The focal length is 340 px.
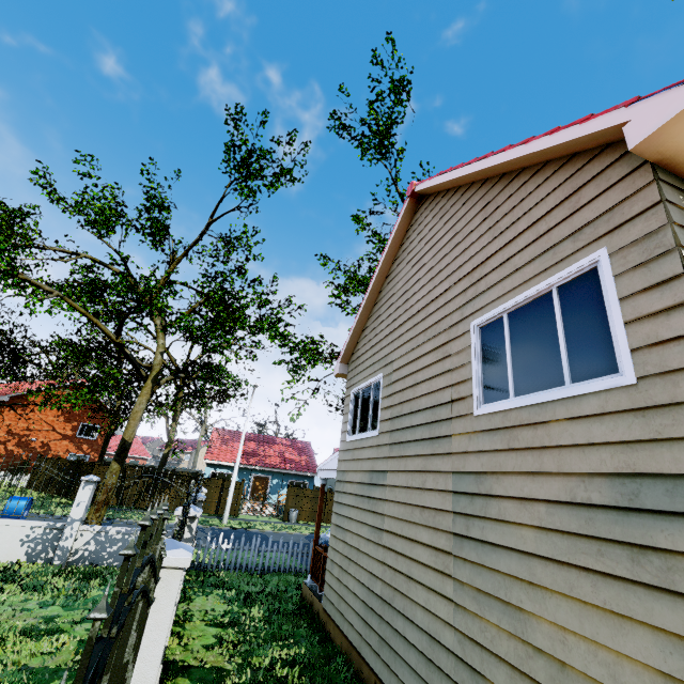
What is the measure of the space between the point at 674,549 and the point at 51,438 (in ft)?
143

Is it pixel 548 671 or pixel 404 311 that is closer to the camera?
pixel 548 671

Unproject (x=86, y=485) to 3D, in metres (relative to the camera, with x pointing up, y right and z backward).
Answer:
(-4.47, -7.96, -10.64)

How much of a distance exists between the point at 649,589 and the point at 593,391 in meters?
1.50

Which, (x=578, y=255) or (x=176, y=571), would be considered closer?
(x=176, y=571)

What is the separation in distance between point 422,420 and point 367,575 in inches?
126

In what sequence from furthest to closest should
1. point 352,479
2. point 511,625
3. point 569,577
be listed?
point 352,479
point 511,625
point 569,577

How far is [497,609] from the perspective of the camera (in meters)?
3.60

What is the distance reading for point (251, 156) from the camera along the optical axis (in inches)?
576

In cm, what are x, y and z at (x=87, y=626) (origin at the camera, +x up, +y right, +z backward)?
(-539, -482, -647)

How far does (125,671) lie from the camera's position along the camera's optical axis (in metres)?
1.94

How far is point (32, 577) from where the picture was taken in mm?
8523

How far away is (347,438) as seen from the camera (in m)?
8.94

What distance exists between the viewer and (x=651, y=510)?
2566 millimetres

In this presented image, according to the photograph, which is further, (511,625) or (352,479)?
(352,479)

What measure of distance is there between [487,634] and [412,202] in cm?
772

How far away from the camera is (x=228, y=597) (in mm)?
8805

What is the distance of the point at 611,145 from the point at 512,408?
2.98 metres

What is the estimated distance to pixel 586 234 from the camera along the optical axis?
11.9ft

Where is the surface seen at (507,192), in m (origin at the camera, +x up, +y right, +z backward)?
(2.19, 2.42, -5.02)

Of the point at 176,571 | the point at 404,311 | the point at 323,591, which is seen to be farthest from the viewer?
the point at 323,591

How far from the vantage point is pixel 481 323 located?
4.93m

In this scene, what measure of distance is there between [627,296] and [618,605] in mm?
2511
